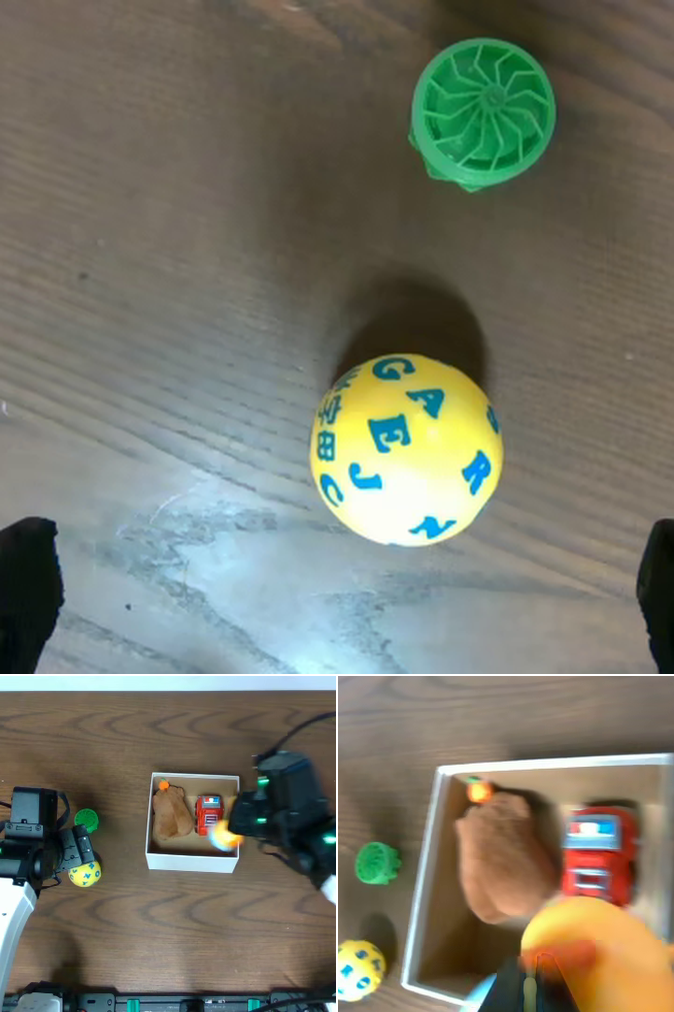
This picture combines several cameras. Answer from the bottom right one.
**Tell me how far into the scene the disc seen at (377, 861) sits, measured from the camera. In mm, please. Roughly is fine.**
401

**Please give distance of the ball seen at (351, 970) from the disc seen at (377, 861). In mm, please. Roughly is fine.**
125

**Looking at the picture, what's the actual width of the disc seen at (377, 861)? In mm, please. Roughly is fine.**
58

